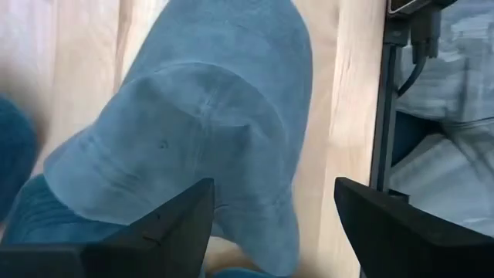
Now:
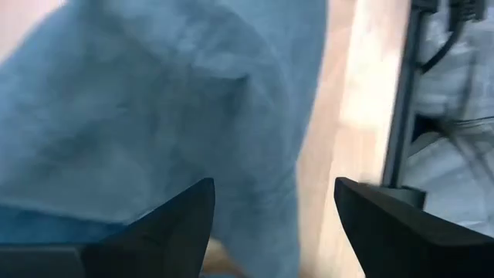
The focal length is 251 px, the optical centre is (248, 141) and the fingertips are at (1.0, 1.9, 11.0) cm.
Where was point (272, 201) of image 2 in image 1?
[271, 211]
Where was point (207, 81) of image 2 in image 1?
[219, 128]
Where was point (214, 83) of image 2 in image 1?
[227, 129]
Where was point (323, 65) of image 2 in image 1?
[311, 98]
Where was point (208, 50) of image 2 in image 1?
[221, 108]
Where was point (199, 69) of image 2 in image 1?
[213, 121]
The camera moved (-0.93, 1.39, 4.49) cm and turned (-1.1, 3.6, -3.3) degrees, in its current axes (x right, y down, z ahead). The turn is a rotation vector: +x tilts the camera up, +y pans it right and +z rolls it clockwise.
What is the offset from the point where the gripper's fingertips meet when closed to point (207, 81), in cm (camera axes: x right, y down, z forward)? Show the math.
In image 1: (219, 128)
Lens distortion: small
Without the rotation = (219, 128) rotated by (1.1, -3.6, 3.3) degrees = (204, 121)
Shift in y = 121 - 81 = 40 px
Pixels from centre = 121 - 141 = -20 px
Depth = (focal length * move down - pixels from centre * move ahead) / shift = (251 * 1.39 - (-20) * 4.49) / 40 = (348.89 - (-89.8)) / 40 = 438.69 / 40 = 11.0 cm
Right of the camera = (x - centre x) * depth / focal length = (207 - 248) * 11.0 / 251 = -1.8 cm
Down from the camera = (y - centre y) * depth / focal length = (81 - 141) * 11.0 / 251 = -2.6 cm
From the fingertips = (right, down, depth) - fingertips = (-1.8, -2.6, 11.0) - (1.0, 1.9, 11.0) = (-2.8, -4.5, 0.0) cm
Is that point where the fingertips would close? no
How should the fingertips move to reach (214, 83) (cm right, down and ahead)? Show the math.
In image 1: (227, 129)
Lens distortion: small
Without the rotation = (227, 129) rotated by (1.1, -3.6, 3.3) degrees = (212, 122)
Shift in y = 122 - 83 = 39 px
Pixels from centre = 122 - 141 = -19 px
Depth = (focal length * move down - pixels from centre * move ahead) / shift = (251 * 1.39 - (-19) * 4.49) / 39 = (348.89 - (-85.31)) / 39 = 434.2 / 39 = 11.1 cm
Right of the camera = (x - centre x) * depth / focal length = (214 - 248) * 11.1 / 251 = -1.5 cm
Down from the camera = (y - centre y) * depth / focal length = (83 - 141) * 11.1 / 251 = -2.6 cm
From the fingertips = (right, down, depth) - fingertips = (-1.5, -2.6, 11.1) - (1.0, 1.9, 11.0) = (-2.5, -4.5, 0.1) cm
Is that point where the fingertips would close? no
